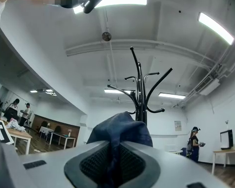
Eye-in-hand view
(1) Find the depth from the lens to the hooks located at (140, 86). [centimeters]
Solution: 43.2
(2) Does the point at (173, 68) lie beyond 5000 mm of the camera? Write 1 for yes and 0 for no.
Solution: 0
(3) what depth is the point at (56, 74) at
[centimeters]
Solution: 191.9
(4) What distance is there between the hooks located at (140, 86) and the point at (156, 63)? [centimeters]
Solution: 244.8
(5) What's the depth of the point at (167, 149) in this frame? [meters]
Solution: 2.175
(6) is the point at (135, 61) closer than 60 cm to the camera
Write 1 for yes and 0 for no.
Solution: 1
